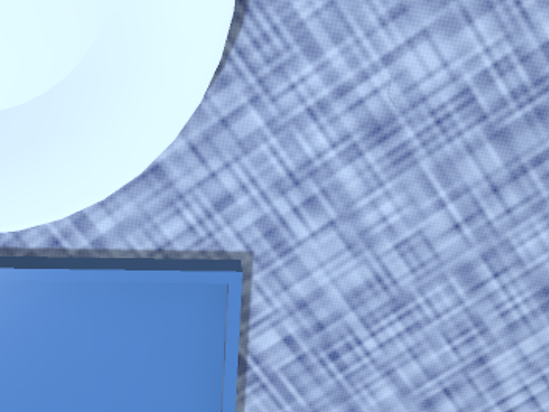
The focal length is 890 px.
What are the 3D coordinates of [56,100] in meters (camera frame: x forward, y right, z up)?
(0.335, -0.083, 0.040)

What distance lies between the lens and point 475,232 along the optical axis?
15.01 inches

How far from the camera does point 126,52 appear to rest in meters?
0.329

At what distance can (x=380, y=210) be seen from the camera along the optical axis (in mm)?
373

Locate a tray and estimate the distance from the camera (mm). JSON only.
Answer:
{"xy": [69, 387], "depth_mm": 385}

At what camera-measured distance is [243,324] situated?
38.6 centimetres

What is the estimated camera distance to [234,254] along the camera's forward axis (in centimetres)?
37.3

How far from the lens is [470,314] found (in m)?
0.396

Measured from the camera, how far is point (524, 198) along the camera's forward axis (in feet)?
1.240

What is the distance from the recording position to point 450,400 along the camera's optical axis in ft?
1.348
